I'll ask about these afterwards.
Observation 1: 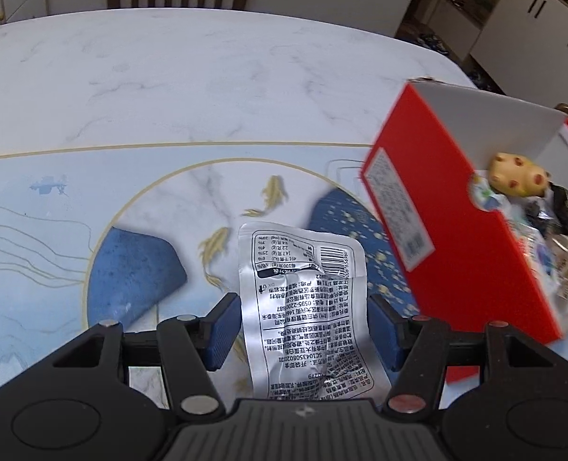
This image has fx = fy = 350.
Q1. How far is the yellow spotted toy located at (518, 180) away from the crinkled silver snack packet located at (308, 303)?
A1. 30.8 centimetres

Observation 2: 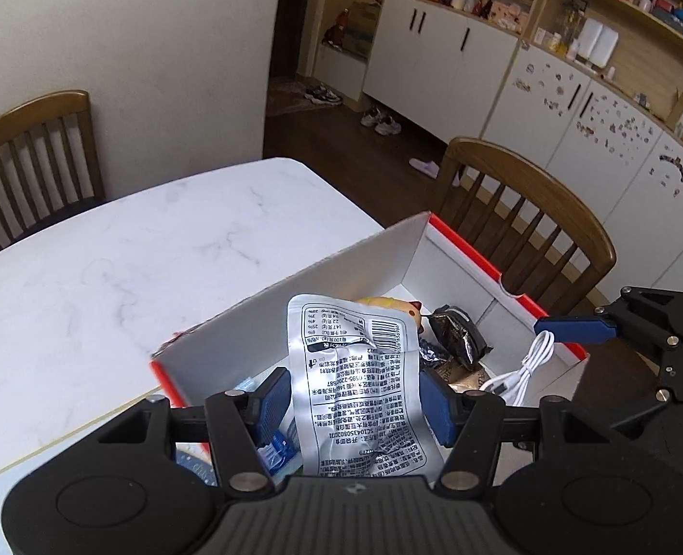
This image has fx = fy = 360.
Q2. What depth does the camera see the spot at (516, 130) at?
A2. 159.5 centimetres

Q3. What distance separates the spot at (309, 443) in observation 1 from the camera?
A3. 5.1 centimetres

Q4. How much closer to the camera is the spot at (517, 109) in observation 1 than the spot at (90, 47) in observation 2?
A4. 33.5 centimetres

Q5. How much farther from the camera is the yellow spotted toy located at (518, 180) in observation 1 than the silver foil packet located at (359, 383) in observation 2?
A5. 17.0 centimetres

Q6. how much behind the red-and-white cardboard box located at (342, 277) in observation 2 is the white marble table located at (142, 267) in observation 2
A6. 6.0 centimetres

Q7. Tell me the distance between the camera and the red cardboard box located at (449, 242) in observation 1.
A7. 21.8 centimetres

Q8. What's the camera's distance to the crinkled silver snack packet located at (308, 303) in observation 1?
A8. 15.6 centimetres

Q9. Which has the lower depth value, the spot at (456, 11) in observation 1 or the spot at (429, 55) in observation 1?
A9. The spot at (429, 55) in observation 1

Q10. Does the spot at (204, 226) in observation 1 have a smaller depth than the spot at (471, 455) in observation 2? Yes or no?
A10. No

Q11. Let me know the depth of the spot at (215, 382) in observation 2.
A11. 26.6 centimetres

